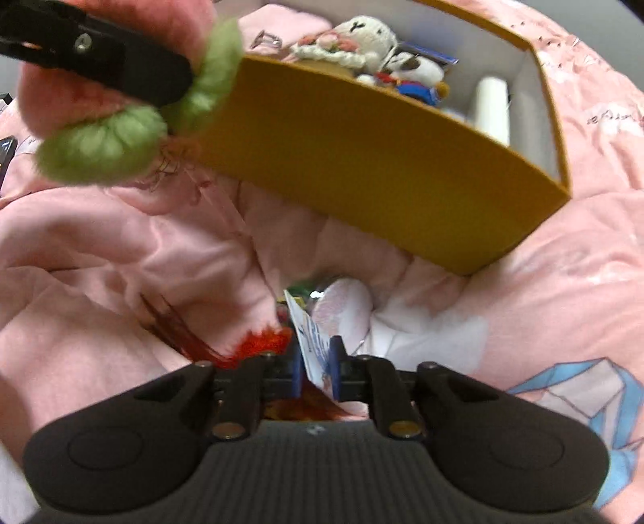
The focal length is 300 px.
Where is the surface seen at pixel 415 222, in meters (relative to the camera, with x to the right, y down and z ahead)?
(0.060, -0.030, 0.179)

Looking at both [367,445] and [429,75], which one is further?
[429,75]

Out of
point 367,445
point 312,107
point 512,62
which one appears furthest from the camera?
point 512,62

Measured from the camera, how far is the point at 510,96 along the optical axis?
0.704 feet

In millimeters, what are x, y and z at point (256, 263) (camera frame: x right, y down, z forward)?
(-53, -6, 254)

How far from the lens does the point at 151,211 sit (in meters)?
0.25

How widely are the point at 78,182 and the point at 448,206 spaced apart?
0.17 m

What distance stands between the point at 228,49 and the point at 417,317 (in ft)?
0.67

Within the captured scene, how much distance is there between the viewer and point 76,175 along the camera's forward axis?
6.7 cm

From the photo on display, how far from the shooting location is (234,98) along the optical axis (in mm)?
146

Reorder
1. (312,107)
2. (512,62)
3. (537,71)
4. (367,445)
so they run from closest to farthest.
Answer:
(367,445) < (312,107) < (537,71) < (512,62)

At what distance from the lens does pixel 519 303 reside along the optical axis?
5.76 inches

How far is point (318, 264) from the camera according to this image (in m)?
0.24

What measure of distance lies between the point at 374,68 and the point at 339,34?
0.04m

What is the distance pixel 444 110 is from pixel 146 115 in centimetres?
28.3

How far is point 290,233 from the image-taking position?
24.2 centimetres

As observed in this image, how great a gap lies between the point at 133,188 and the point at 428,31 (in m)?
0.33

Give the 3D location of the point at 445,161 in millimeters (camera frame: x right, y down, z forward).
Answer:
(60, -51, 126)

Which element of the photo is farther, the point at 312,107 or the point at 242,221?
the point at 242,221

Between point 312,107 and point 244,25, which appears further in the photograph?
point 244,25

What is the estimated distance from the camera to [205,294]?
0.752ft

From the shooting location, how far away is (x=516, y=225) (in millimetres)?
135

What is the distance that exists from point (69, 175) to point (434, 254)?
0.682 ft
